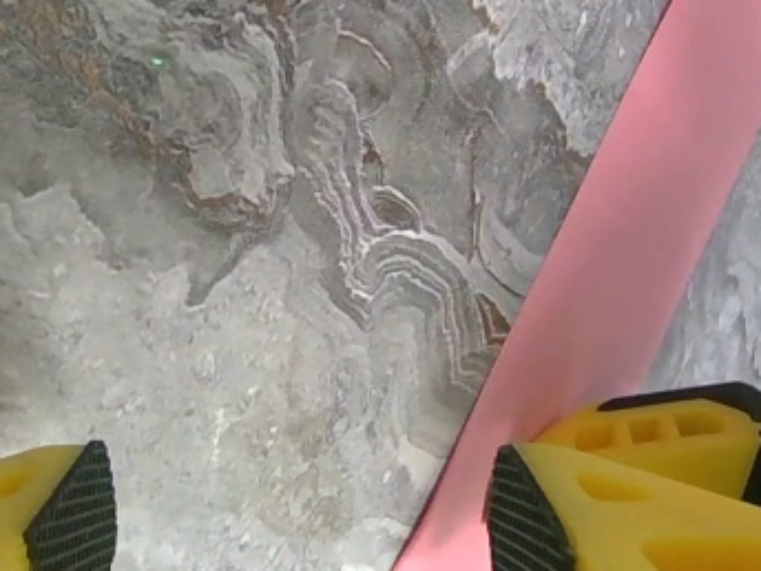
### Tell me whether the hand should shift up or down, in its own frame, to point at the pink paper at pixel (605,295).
The gripper should go down.

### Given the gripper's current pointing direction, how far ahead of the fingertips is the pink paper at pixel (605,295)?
The pink paper: 0.117 m.

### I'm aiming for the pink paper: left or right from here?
Right for the pink paper.

